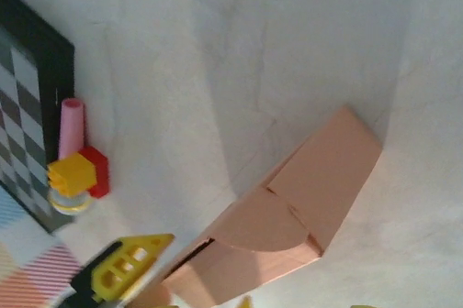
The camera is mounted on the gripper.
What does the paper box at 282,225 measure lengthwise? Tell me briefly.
17.4cm end to end.
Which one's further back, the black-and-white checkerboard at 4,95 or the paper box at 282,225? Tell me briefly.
the black-and-white checkerboard
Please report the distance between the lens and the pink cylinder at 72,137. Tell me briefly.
42.4cm.
